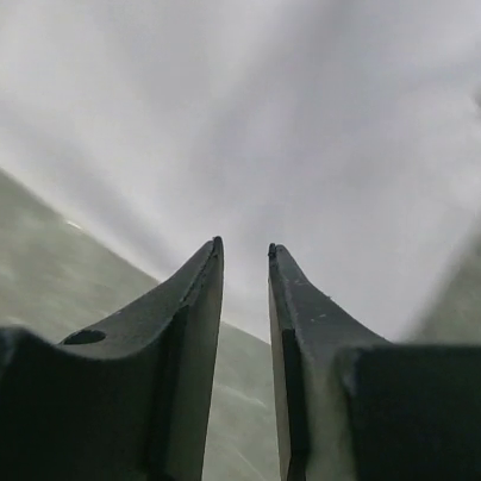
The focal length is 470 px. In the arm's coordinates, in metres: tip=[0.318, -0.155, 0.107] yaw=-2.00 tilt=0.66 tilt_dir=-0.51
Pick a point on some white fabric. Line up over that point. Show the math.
White fabric: at (256, 79)
Spot straight below the gripper: (242, 191)
Offset right in the picture ~ 0.007 m
Offset up in the picture ~ 0.057 m
Picture right, in the arm's axes = (cos(yaw), sin(yaw)) = (cos(-2.00), sin(-2.00)) = (-0.416, -0.909)
Picture up, in the arm's axes = (-sin(yaw), cos(yaw)) = (0.909, -0.416)
Move = offset right * picture right + offset up * picture up = 0.007 * (-0.416, -0.909) + 0.057 * (0.909, -0.416) = (0.049, -0.030) m
Goal = tip + move = (0.318, -0.155) + (0.049, -0.030) = (0.367, -0.185) m
Length of the move = sqrt(0.049**2 + (-0.030)**2) = 0.057 m
Lined up already (within 0.02 m)? 0.057 >= 0.02, so no
